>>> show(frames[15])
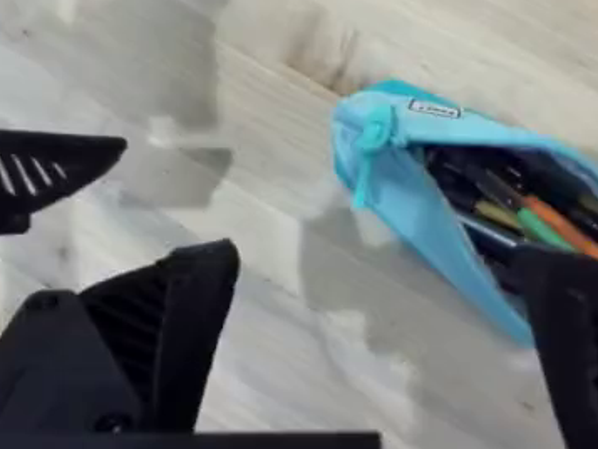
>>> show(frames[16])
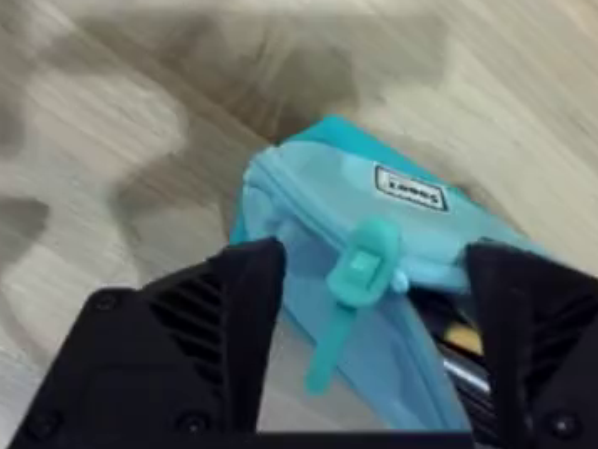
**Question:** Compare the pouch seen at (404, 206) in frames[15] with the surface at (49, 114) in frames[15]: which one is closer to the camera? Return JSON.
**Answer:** {"estimate": "pouch seen at (404, 206) in frames[15]"}

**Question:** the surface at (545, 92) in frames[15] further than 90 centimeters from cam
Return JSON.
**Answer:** {"estimate": false}

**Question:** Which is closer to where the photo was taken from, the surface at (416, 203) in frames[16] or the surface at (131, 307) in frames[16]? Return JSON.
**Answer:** {"estimate": "surface at (131, 307) in frames[16]"}

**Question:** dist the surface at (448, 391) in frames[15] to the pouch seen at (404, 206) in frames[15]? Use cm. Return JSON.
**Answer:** {"estimate_cm": 14.6}

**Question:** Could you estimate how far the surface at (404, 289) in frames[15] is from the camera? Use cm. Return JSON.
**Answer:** {"estimate_cm": 42.4}

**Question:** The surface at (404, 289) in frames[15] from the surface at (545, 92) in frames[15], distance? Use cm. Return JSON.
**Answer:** {"estimate_cm": 16.5}

